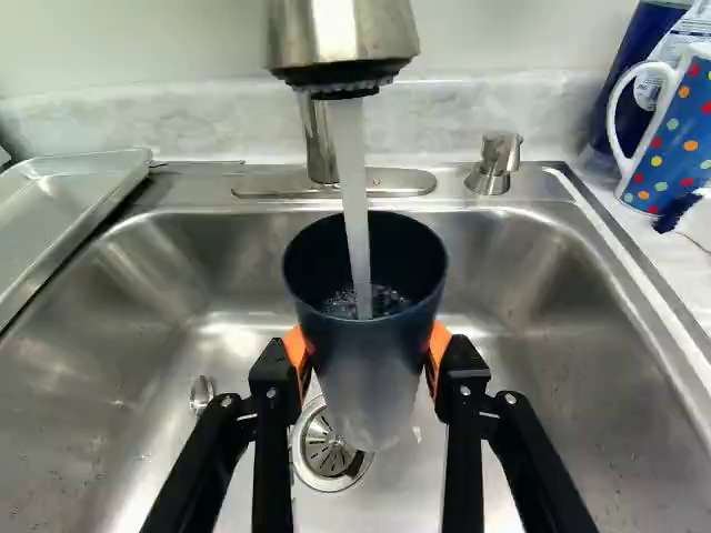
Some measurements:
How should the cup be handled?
Keep it upright and grip it firmly but gently so the water doesn't spill.
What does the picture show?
A gripper is holding a cup under running water over a metal kitchen sink.
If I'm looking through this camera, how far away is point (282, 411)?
~117mm
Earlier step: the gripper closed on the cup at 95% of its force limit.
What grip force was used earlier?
The gripper used 95% of its force limit.
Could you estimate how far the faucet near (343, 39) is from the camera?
~70mm
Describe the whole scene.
A gripper with black arms and orange pads holds a dark, translucent-bottomed cup under a running faucet in a stainless steel sink. A metal tray sits on the left, and a blue mug with colorful dots is on the counter to the right. A drain strainer and a small shiny metal object lie in the sink.
